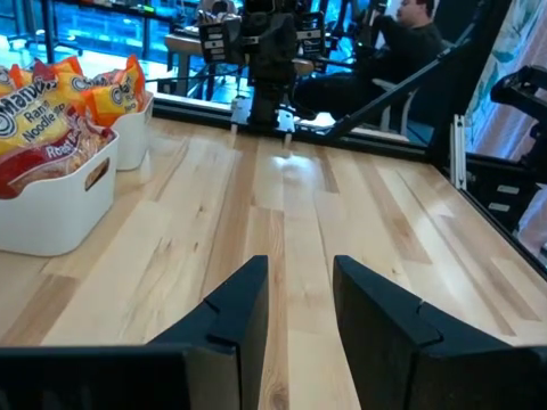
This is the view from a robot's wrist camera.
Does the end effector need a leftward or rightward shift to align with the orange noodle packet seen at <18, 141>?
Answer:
left
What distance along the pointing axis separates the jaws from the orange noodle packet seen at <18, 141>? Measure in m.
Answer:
around 0.186 metres
